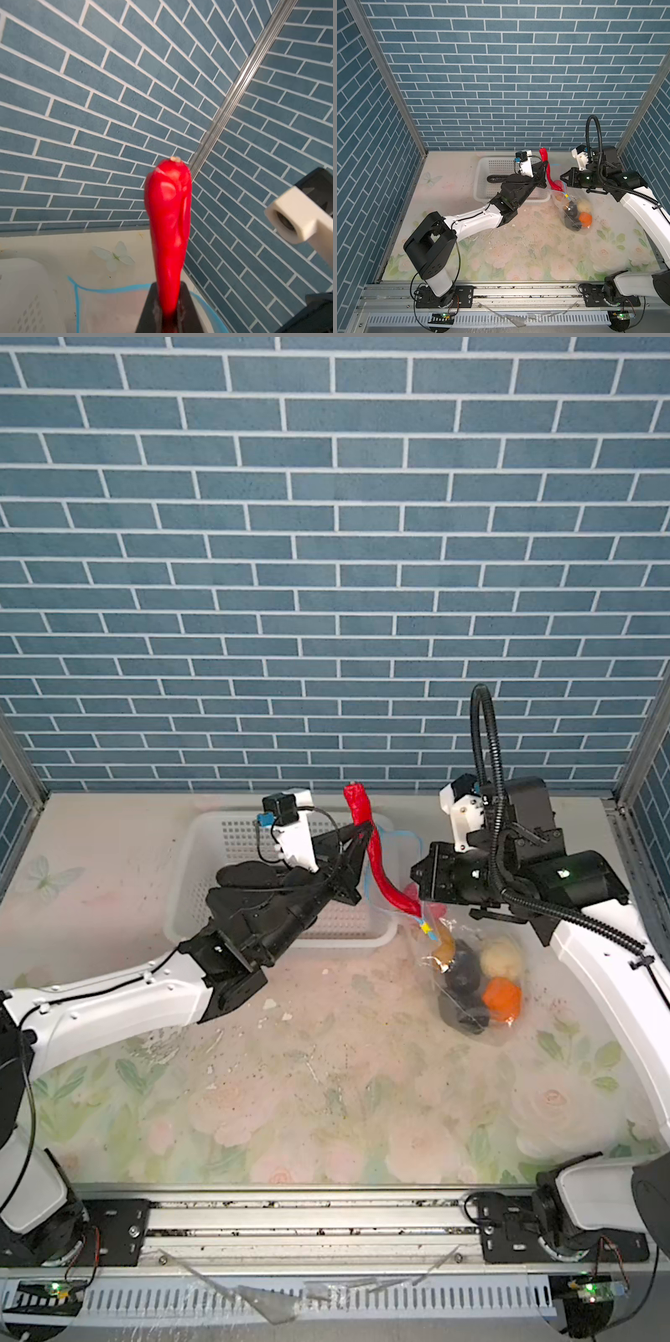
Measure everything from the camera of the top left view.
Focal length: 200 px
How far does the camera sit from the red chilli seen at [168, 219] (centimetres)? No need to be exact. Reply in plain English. Looking through the camera, the red chilli seen at [168, 219] is about 7 cm away.
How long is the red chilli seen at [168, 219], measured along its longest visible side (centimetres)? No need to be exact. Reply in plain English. The estimate for the length of the red chilli seen at [168, 219] is 5 cm.
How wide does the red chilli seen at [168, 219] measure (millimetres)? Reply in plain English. In reality, the red chilli seen at [168, 219] is 13 mm wide.
